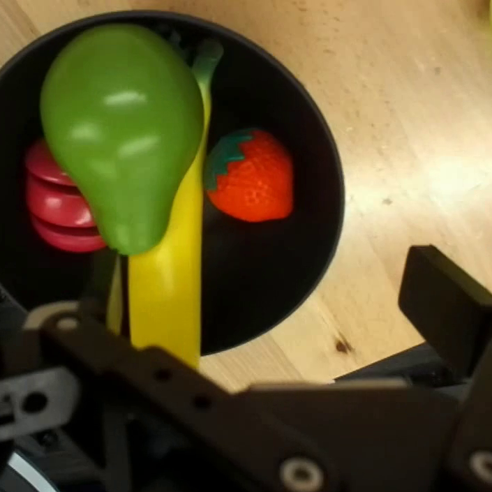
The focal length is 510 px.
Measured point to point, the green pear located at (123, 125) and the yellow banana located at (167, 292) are 93 mm apart.
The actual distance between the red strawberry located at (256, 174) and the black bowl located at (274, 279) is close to 63 mm.
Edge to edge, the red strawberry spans 42 mm.
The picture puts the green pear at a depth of 187 mm.
